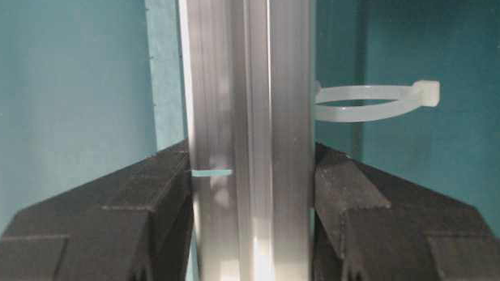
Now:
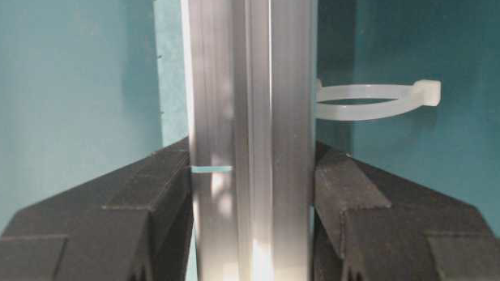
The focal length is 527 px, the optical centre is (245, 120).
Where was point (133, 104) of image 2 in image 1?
[129, 98]
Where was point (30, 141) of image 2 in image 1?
[43, 130]
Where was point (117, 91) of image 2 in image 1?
[116, 87]
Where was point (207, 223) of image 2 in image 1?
moved
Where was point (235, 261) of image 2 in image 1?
moved
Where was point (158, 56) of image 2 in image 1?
[150, 57]
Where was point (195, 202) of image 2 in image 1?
moved
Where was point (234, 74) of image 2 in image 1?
moved
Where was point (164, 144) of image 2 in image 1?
[156, 131]
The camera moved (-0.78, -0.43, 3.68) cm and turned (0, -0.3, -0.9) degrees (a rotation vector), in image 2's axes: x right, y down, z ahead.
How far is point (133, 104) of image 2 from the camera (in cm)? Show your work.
Same point in image 1: (129, 98)
Lens distortion: small
Without the rotation = (129, 98) rotated by (0, 0.3, 0.9) degrees = (132, 96)
Parallax in y = 96 − 104 = -8 px, too small to triangulate
Estimated depth ≈ 18.7 cm
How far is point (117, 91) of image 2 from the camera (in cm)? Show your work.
Same point in image 1: (116, 87)
Lens distortion: small
Without the rotation = (116, 87) rotated by (0, 0.3, 0.9) degrees = (119, 85)
Parallax in y = 85 − 91 = -6 px, too small to triangulate
Estimated depth ≈ 18.5 cm
